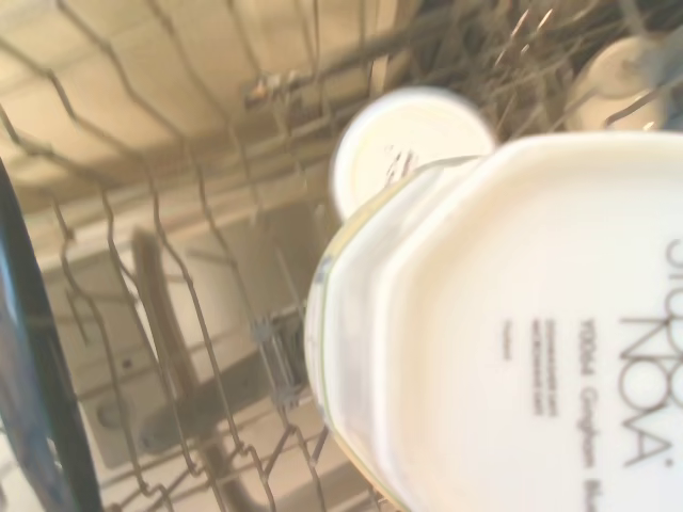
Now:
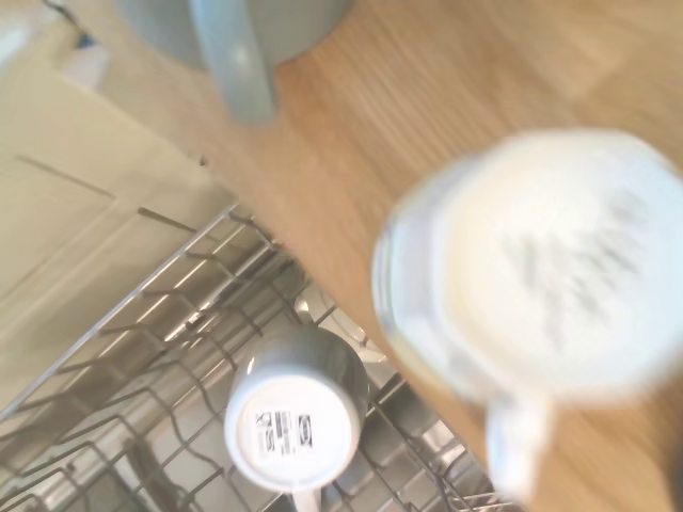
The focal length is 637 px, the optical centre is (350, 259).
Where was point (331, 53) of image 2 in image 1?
out of view
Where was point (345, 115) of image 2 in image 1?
out of view
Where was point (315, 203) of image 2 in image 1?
out of view
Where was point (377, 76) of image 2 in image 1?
out of view
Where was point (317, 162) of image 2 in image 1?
out of view
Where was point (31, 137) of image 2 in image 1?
out of view
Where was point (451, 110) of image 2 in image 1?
out of view
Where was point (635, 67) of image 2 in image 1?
out of view
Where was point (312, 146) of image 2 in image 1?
out of view
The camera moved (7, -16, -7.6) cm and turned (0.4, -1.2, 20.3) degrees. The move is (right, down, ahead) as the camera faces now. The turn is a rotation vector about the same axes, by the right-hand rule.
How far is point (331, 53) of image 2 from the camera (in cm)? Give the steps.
Match in image 1: out of view, so can't triangulate
Depth: about 22.7 cm
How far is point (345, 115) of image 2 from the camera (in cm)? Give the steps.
Match in image 1: out of view, so can't triangulate
Depth: about 22.6 cm
